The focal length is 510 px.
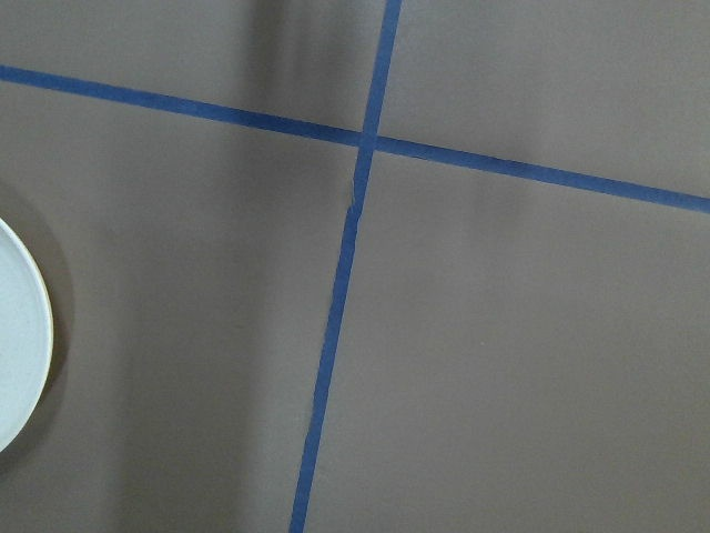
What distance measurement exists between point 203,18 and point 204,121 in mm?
66

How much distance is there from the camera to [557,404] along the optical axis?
35.5cm

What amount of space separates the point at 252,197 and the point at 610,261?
0.247 m

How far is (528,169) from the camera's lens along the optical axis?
0.344m

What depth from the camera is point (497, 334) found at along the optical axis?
0.351 meters

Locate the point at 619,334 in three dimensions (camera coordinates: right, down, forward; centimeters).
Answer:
(18.1, 4.8, 35.3)

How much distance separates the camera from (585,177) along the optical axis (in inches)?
13.61

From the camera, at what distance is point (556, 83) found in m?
0.341

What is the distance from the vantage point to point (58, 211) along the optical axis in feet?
1.117

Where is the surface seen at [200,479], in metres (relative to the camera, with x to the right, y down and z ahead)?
(-0.108, 0.148, 0.353)

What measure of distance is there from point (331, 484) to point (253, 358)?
4.08 inches

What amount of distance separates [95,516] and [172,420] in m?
0.087

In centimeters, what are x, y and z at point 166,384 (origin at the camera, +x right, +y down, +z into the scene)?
(-12.9, 8.2, 34.9)

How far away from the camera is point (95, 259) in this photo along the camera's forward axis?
1.125ft

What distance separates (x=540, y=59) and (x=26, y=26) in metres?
0.338

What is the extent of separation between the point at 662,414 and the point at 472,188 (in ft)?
0.682

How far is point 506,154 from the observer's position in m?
0.344

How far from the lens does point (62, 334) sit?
1.136 feet
